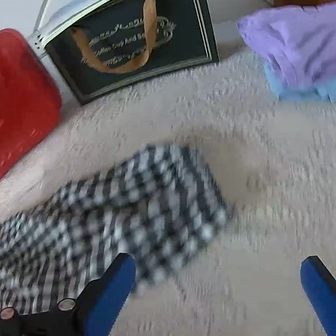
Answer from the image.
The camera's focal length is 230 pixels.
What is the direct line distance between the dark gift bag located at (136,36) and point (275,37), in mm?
around 204 mm
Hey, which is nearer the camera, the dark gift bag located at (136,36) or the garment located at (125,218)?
the garment
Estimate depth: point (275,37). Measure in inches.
around 9.1 in
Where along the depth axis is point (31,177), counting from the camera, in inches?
around 14.6 in
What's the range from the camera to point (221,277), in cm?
around 17.4 cm
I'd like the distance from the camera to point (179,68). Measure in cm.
around 37.7 cm
